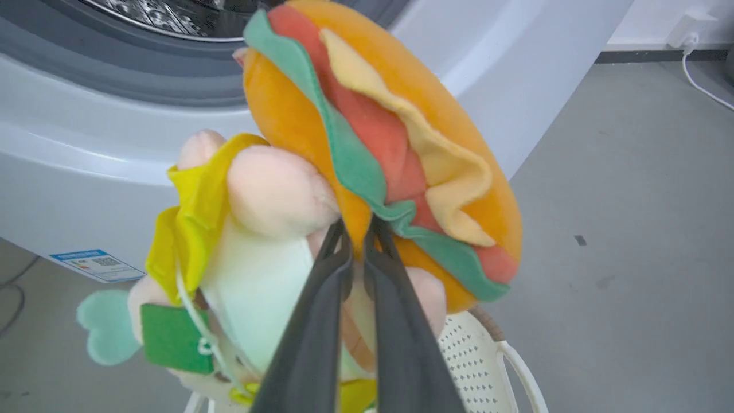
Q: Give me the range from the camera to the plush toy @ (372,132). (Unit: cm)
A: 8.8cm
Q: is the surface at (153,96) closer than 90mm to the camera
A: No
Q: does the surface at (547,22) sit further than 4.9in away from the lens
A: Yes
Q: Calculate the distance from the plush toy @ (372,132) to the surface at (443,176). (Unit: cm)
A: 2.8cm
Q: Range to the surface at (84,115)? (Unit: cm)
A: 21.7cm
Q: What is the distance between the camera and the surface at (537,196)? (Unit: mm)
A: 569mm
